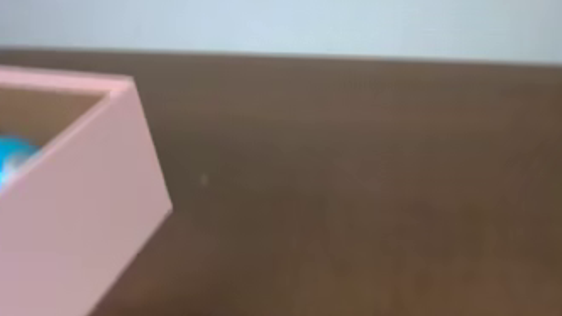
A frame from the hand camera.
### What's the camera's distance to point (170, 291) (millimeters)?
Point (170, 291) sits about 351 millimeters away.

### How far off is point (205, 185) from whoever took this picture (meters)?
Its depth is about 0.44 meters.

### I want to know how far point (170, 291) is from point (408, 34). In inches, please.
15 inches

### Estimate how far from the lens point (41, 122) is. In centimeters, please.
41 centimeters.

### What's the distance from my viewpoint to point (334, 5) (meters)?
Estimated at 0.60 meters.

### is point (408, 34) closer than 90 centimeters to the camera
Yes.

